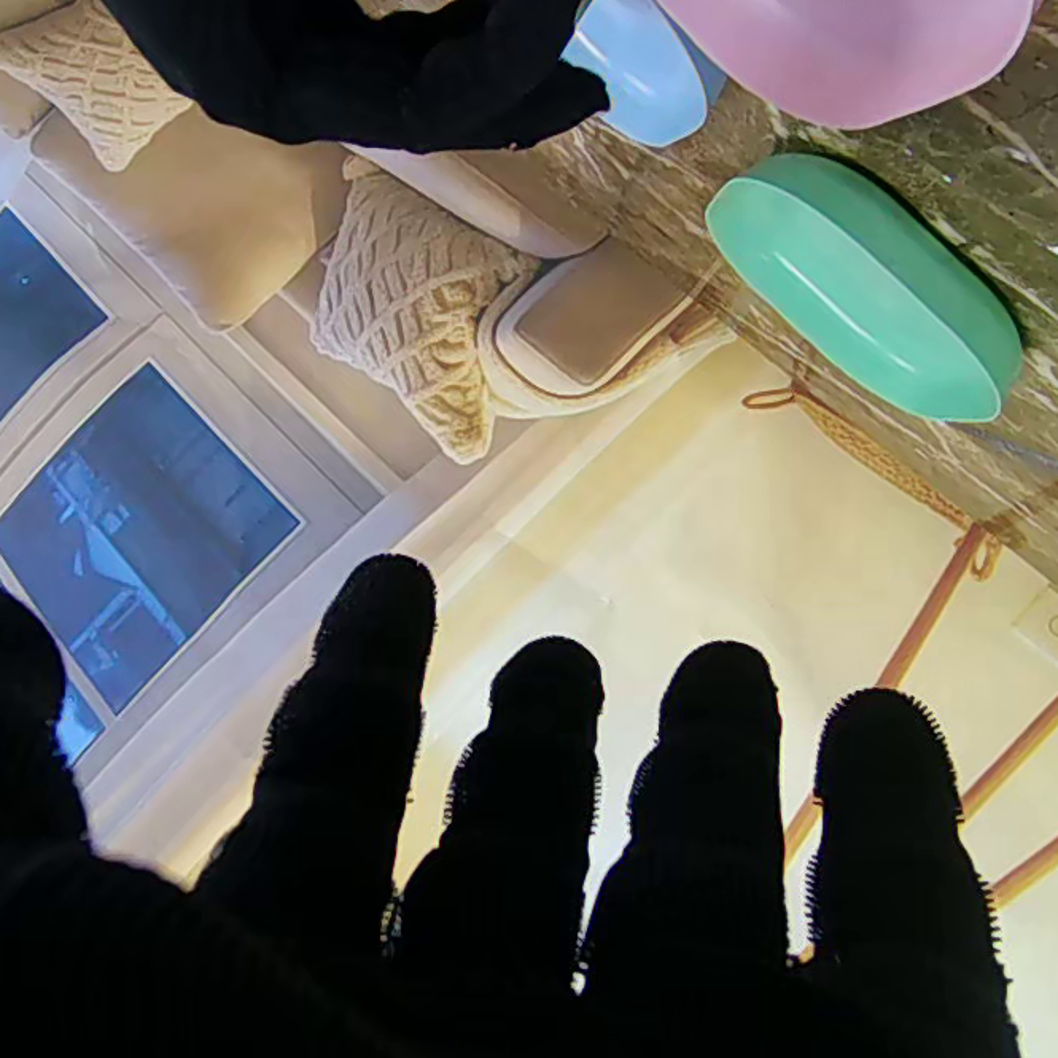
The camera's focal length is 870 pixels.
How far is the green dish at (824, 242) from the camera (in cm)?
31.3
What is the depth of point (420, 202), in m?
0.725
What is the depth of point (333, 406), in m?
0.691
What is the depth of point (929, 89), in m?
0.194
